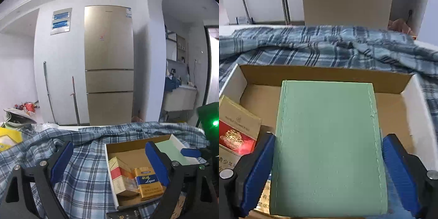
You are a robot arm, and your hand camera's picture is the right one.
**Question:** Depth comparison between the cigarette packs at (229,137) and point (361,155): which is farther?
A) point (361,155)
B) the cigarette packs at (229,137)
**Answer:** B) the cigarette packs at (229,137)

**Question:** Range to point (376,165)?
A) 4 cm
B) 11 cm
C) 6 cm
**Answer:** B) 11 cm

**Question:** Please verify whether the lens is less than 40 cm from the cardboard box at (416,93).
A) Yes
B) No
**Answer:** A) Yes

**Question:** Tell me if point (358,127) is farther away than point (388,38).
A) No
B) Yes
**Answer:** A) No

